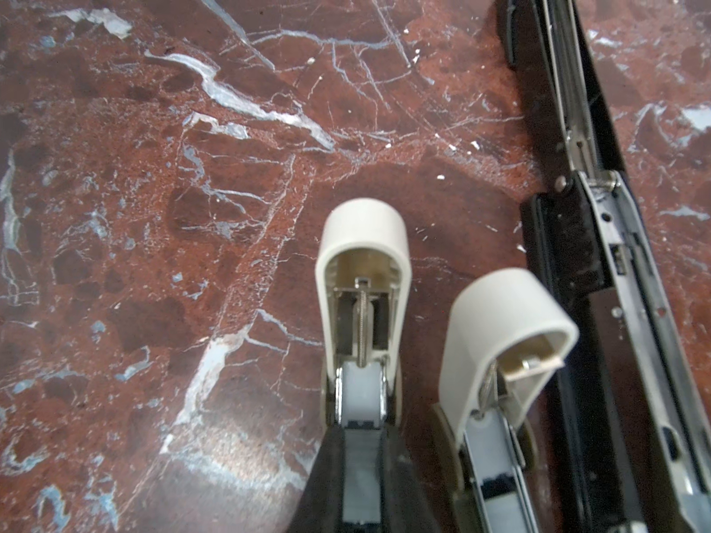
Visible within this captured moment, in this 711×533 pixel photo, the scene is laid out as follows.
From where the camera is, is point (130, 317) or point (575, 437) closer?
point (575, 437)

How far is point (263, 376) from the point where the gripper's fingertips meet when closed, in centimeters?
5.0

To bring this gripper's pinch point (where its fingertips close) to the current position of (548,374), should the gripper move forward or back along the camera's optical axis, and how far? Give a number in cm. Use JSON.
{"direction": "back", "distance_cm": 2.0}

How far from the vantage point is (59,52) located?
178 mm

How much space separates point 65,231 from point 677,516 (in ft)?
0.816

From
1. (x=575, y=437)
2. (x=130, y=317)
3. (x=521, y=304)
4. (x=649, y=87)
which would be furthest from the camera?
(x=649, y=87)

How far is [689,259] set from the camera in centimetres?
13.4

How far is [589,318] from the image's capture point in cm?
11.2

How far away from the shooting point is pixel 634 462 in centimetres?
9.3

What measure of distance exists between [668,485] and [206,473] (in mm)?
149

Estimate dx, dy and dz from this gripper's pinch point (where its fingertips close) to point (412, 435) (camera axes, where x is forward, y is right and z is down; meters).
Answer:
(0.024, 0.023, 0.011)

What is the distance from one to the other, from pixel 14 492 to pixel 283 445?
0.104 metres

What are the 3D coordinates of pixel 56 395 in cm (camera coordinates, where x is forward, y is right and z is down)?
(12.5, -12.4, 5.0)

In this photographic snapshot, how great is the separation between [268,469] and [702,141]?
0.250 meters

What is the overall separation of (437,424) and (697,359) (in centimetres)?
11.6

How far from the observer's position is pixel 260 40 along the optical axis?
17.6 centimetres

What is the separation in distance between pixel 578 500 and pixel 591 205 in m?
0.099

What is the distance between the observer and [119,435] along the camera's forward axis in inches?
4.74

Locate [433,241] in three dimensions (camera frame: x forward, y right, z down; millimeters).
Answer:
(139, 36, -11)

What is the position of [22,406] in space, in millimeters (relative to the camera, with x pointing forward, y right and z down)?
(124, -137, 54)

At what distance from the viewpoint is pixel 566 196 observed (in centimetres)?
11.9

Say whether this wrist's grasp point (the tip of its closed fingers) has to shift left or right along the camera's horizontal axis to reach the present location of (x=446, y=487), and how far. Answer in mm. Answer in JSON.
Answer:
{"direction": "right", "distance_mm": 34}

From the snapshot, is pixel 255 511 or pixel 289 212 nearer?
pixel 255 511

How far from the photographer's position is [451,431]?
96mm

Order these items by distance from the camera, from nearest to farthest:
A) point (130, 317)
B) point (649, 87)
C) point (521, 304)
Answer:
point (521, 304) → point (130, 317) → point (649, 87)

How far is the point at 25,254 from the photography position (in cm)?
14.3
